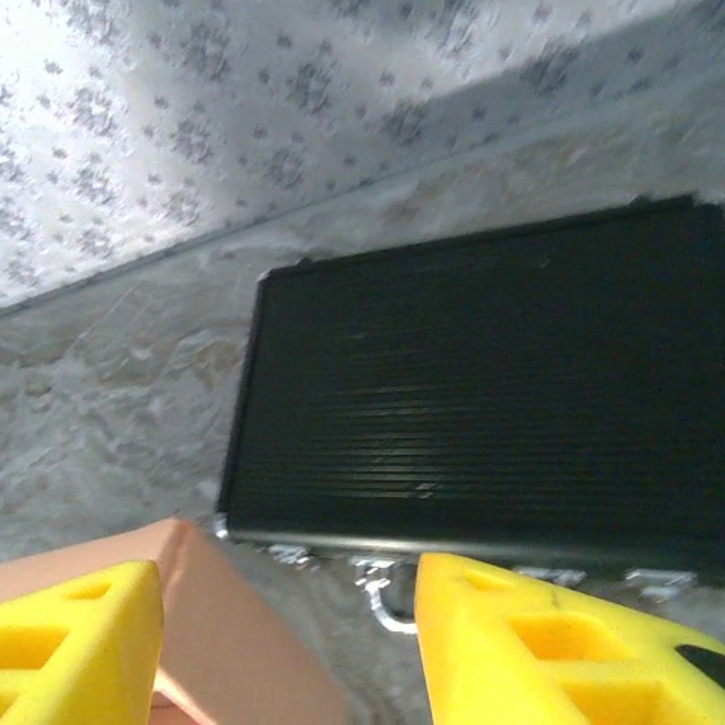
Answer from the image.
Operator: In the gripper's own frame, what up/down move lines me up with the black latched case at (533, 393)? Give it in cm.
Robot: 7.8 cm down
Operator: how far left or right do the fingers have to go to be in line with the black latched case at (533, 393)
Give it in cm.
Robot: 13.5 cm right
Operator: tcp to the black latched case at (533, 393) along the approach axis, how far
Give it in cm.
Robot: Around 20.9 cm
